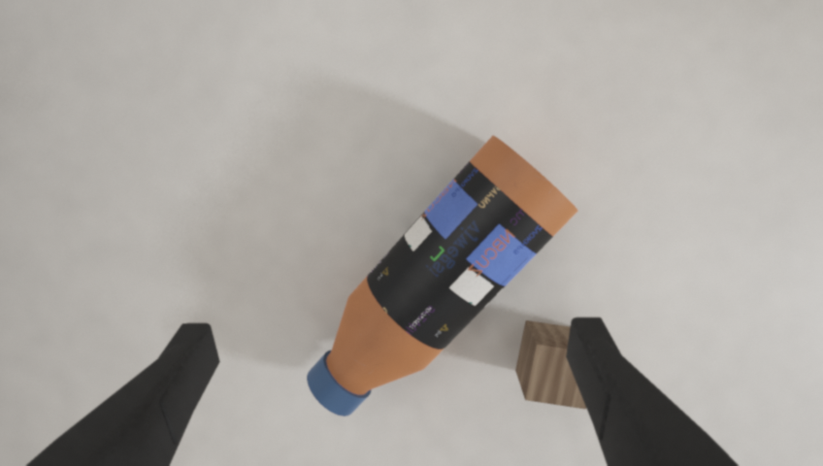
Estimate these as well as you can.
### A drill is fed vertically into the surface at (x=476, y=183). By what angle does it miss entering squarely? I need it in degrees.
49

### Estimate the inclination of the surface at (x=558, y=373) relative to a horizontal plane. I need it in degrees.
0

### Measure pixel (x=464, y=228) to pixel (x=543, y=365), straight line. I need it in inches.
3.2

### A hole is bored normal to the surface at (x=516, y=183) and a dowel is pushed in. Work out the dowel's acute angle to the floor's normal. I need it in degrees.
17

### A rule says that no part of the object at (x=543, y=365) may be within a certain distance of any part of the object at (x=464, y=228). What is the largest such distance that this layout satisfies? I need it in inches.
1.2

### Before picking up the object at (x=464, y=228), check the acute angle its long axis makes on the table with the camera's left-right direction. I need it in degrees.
49

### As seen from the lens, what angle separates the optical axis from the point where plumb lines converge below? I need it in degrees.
13

